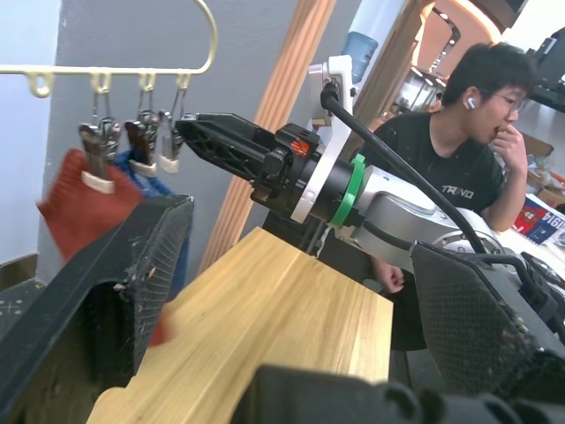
<question>Are the camera and the spot at pixel (448, 189) separated by more than 70 cm? Reply YES or NO.</question>
<answer>YES</answer>
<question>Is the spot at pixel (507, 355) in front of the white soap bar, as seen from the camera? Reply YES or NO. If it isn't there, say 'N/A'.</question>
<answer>N/A</answer>
